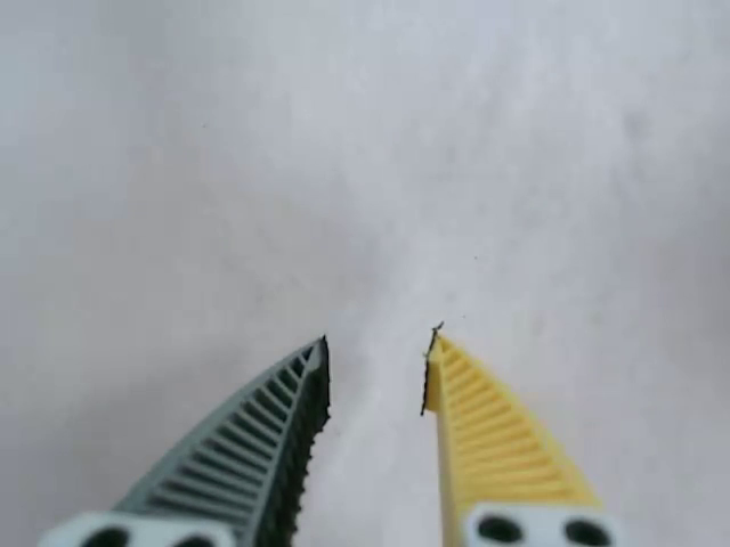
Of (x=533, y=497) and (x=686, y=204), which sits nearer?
(x=533, y=497)

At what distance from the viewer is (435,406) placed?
11.7 centimetres

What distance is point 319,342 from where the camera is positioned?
12.9 centimetres

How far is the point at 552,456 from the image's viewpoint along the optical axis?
0.092 metres

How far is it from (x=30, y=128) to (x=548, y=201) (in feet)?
0.545

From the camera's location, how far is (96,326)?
0.541ft

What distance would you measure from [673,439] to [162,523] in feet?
0.453

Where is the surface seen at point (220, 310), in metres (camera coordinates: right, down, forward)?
(-0.045, 0.011, 0.161)

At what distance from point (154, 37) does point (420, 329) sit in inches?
4.97

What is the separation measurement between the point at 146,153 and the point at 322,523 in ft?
0.420

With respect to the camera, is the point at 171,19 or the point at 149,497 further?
the point at 171,19

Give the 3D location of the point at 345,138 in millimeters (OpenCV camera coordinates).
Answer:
(-6, -42, 159)

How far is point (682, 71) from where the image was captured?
154 millimetres

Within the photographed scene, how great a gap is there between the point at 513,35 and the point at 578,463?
12.9cm

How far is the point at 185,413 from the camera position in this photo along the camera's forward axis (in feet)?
0.528

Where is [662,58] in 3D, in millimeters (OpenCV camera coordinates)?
(89, -65, 154)

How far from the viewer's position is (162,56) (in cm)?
16.6

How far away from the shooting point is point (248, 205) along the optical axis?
0.533 ft

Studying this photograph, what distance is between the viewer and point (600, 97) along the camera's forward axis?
0.154 meters

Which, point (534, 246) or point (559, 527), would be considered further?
point (534, 246)
